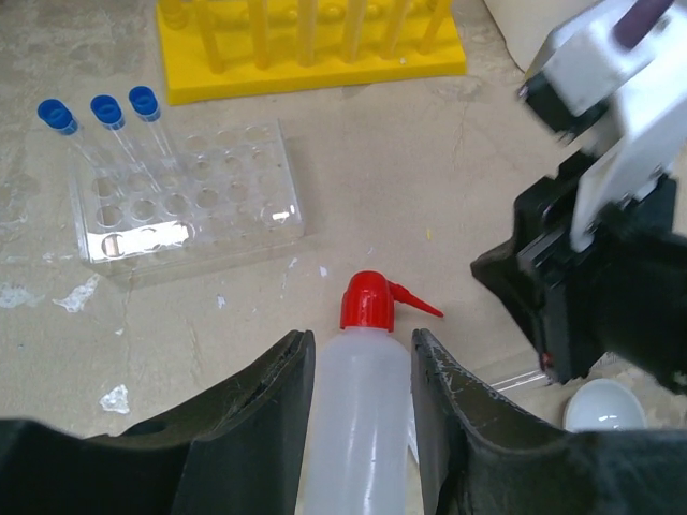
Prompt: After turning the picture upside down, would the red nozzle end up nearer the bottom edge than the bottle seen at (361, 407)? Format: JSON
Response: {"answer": "yes"}

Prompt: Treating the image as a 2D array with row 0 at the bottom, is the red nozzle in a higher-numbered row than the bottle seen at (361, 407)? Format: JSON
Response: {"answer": "yes"}

